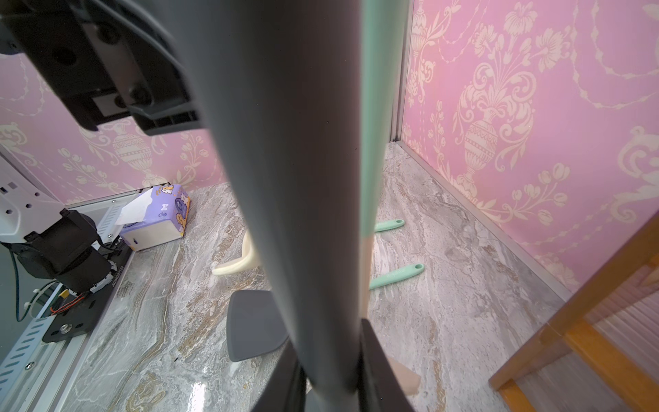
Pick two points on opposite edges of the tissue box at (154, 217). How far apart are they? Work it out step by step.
Physical size ≈ 12.1 cm
Edges: (147, 191), (162, 243)
Size in pixels = √((162 − 147)² + (243 − 191)²) = 54 px
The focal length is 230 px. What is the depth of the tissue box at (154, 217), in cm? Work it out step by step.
Depth = focal length × physical size ÷ size in pixels = 230 × 12.1 ÷ 54 = 51.5 cm
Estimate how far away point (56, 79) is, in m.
0.10
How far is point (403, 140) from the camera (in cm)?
77.3
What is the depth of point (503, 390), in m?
0.26
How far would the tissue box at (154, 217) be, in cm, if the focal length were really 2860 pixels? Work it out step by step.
Depth = focal length × physical size ÷ size in pixels = 2860 × 12.1 ÷ 54 = 640.9 cm
